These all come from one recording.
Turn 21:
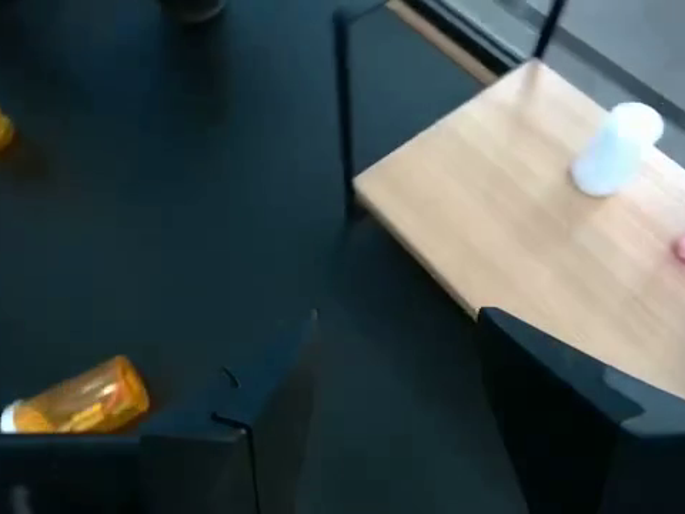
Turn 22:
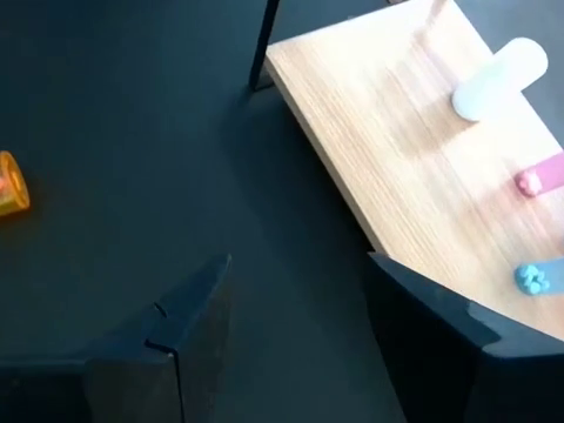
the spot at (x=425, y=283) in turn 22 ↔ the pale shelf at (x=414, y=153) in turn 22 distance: 22.6 centimeters
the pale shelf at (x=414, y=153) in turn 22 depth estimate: 29.2 centimeters
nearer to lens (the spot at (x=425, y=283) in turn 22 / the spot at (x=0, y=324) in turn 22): the spot at (x=425, y=283) in turn 22
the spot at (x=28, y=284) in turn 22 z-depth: 24.7 centimeters
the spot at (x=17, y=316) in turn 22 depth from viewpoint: 24.0 centimeters
